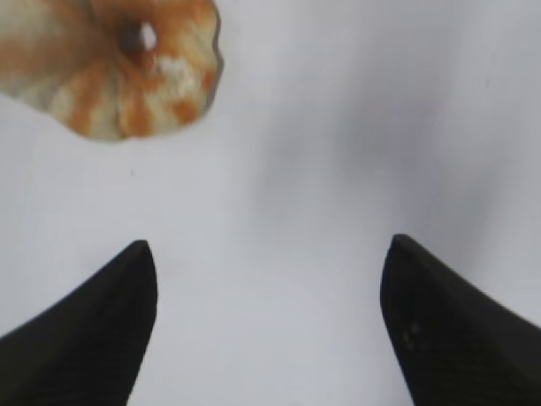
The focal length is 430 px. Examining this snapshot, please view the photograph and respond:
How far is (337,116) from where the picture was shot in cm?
23.2

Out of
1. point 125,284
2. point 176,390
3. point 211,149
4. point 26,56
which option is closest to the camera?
point 125,284

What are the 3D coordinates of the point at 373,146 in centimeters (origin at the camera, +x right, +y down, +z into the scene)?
(5.7, -3.1, 23.9)

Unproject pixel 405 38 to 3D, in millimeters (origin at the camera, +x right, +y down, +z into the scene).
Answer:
(68, -83, 215)

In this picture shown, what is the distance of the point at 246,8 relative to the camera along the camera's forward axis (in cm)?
20.9

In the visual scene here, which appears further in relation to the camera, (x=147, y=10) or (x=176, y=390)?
(x=176, y=390)

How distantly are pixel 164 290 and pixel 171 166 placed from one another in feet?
0.282

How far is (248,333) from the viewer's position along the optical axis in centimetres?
29.7

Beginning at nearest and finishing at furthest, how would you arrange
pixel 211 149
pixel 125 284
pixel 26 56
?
pixel 125 284 → pixel 26 56 → pixel 211 149

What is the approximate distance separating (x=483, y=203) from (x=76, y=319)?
236 millimetres

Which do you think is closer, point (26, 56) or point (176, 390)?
point (26, 56)

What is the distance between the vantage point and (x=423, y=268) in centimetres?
10.1

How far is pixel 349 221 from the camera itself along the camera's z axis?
10.22 inches

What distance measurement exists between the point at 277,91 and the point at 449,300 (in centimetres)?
16.3

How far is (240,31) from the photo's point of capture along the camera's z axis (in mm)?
214

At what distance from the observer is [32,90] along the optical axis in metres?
0.182

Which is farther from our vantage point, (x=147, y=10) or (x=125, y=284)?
(x=147, y=10)

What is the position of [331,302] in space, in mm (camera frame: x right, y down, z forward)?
(40, 65, 286)

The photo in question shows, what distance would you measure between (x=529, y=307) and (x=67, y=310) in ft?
0.965

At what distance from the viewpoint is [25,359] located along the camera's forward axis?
68 millimetres

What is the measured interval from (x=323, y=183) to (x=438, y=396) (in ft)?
0.540

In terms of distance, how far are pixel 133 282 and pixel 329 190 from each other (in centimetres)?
16.5

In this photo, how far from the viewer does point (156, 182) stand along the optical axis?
0.250 m
